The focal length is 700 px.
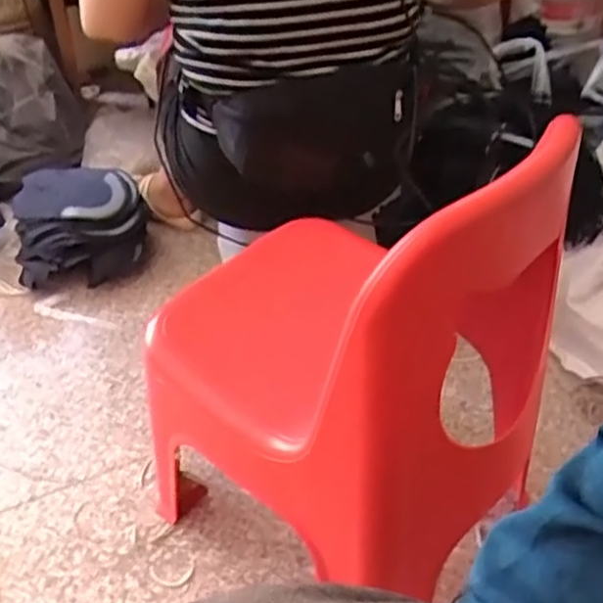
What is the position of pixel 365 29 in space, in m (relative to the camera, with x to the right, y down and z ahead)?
(0.082, -0.349, 0.913)

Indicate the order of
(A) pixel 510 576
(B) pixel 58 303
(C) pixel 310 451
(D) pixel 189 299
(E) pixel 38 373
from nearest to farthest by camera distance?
(A) pixel 510 576, (C) pixel 310 451, (D) pixel 189 299, (E) pixel 38 373, (B) pixel 58 303

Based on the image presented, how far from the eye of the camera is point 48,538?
94.1cm

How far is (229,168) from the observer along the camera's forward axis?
3.199 ft

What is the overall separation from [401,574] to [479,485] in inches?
4.68

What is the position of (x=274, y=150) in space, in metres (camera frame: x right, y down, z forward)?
(-0.036, -0.200, 0.935)

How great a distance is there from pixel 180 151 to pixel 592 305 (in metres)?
0.681

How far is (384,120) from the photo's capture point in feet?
3.171

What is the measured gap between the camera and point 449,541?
0.667 meters

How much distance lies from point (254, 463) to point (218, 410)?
2.71 inches

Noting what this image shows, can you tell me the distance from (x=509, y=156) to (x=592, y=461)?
1011 millimetres

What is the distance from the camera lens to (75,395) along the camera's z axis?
1.141 m

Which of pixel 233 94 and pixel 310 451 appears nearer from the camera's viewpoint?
pixel 310 451

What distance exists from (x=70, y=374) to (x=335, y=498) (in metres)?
0.702

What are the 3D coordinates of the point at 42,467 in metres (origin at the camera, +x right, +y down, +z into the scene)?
(-0.388, 0.248, 1.035)

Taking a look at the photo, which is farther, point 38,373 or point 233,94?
point 38,373

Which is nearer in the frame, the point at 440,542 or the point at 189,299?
the point at 440,542

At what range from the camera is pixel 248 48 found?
2.986ft

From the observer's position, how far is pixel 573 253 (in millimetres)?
1168

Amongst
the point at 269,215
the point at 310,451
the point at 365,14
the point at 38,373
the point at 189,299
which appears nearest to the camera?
the point at 310,451

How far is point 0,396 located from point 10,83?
82.2 centimetres

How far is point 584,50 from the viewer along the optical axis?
4.762ft

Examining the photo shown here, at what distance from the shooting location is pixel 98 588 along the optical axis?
2.898ft
